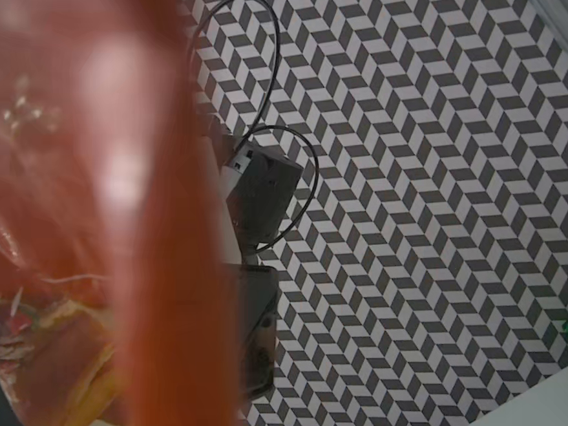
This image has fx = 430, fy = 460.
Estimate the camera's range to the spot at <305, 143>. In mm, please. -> Roughly 680 millimeters.
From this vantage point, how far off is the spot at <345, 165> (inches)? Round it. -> Its depth is about 27 inches.
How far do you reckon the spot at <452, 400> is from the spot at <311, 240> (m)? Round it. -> Somewhere around 0.30 meters.
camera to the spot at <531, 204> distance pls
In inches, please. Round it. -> That's 27 inches.
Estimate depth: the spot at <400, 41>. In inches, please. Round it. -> About 27 inches from the camera.
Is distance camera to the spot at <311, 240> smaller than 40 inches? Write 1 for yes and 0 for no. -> 1
